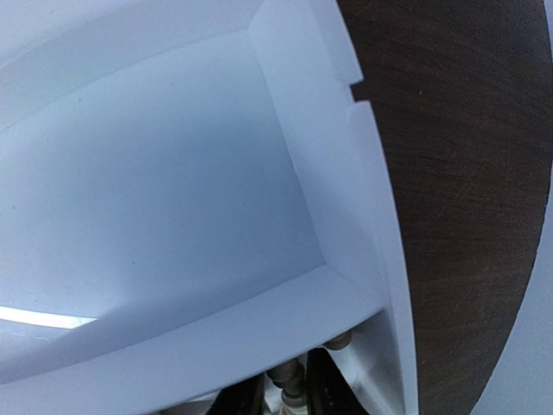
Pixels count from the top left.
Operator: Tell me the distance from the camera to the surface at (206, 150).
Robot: 7.6cm
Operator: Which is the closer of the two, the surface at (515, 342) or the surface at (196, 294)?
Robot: The surface at (196, 294)
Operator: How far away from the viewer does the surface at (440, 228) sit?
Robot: 11.7cm
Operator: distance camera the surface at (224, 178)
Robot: 7.9cm
